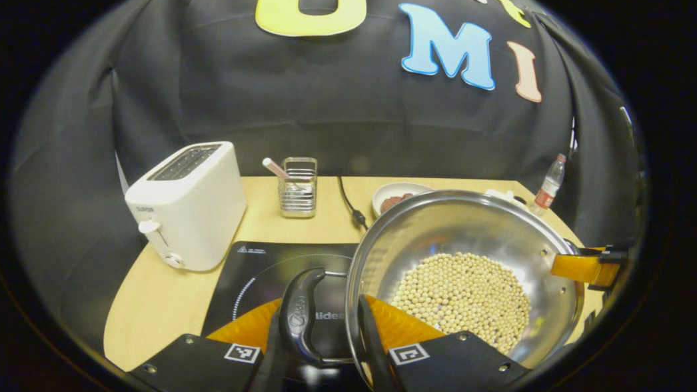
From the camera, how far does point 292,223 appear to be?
0.451m

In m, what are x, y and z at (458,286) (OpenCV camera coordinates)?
(0.133, 0.120, 0.208)

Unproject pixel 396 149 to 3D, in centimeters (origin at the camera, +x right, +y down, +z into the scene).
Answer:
(15.6, -16.8, 66.2)

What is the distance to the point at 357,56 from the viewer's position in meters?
0.464

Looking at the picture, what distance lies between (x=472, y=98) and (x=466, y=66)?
132 mm

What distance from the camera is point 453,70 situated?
51.0 cm

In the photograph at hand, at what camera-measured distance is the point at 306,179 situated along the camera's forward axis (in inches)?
16.95

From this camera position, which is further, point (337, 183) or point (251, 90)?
point (337, 183)

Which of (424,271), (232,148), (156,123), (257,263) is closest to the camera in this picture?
(424,271)

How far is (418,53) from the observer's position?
0.473 metres

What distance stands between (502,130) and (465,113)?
231 millimetres

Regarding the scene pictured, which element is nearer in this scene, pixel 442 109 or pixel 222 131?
pixel 222 131

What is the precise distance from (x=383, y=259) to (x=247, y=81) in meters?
0.577

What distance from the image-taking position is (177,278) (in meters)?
0.258

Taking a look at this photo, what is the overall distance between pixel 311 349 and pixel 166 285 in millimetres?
340

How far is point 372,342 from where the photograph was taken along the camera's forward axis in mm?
79

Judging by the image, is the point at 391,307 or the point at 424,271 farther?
the point at 424,271

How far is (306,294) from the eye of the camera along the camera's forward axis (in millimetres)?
123

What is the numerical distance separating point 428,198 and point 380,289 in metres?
0.123

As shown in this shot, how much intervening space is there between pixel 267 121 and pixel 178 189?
1.297ft

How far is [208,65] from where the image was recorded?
38.6 centimetres

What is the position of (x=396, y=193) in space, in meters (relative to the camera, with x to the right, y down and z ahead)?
(0.129, -0.009, 0.566)

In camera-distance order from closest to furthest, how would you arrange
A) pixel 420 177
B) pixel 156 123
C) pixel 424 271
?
1. pixel 424 271
2. pixel 156 123
3. pixel 420 177
